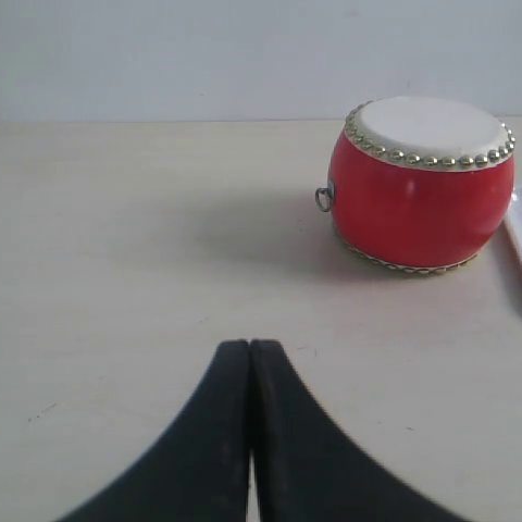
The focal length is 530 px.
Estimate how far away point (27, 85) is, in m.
0.620
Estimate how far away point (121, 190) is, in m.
0.517
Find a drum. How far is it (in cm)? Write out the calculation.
Pixel: (421, 201)
Endpoints: (334, 148), (503, 216)
Apparent span = sqrt((503 - 334)^2 + (216 - 148)^2) = 182 px
Actual span: about 13.3 cm
Distance from the camera = focal length * actual span / apparent span = 530 * 13.3 / 182 = 38.7 cm
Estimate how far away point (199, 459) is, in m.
0.072
